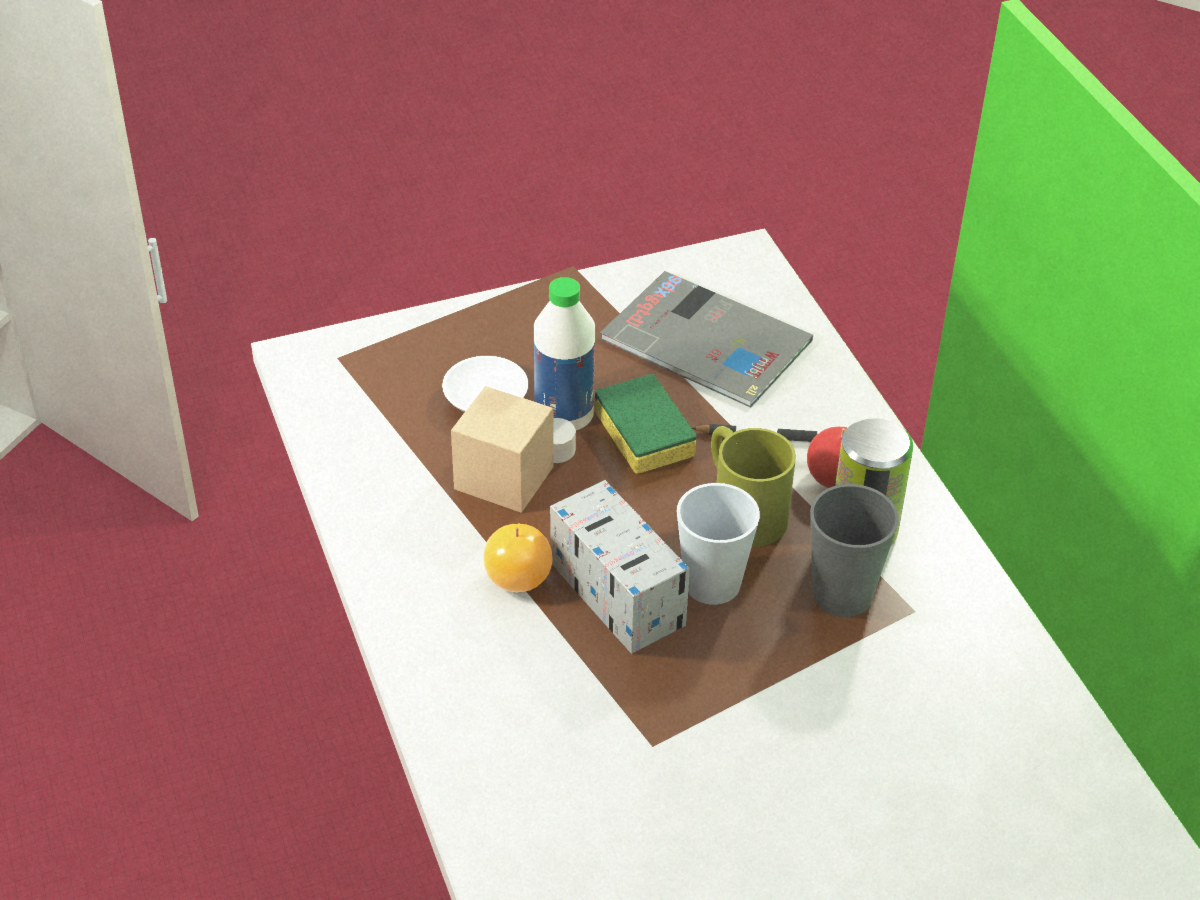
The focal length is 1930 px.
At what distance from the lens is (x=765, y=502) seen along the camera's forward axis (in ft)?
5.952

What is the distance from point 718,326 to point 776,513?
31.2 centimetres

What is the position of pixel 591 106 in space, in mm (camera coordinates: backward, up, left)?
(-3834, 681, 17)

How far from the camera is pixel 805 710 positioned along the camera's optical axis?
171.5cm

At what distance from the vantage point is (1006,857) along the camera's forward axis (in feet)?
5.272

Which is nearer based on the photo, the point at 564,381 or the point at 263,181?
the point at 564,381

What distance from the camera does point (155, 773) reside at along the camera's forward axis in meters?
2.663

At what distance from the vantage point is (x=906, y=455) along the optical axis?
5.826 ft

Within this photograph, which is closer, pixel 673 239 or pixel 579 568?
pixel 579 568

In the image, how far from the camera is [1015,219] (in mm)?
2214

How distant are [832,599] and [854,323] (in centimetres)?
164.8

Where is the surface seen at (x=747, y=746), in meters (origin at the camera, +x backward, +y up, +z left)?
(-1.685, -0.258, -0.128)

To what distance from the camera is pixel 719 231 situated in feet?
11.650

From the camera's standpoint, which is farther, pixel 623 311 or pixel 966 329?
pixel 966 329

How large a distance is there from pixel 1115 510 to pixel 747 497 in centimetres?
58.6

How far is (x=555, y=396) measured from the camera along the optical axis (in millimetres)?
1933

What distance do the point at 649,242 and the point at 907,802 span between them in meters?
2.005

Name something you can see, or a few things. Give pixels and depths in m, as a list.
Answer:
- bowl (481, 375): 2.016 m
- box (619, 566): 1.728 m
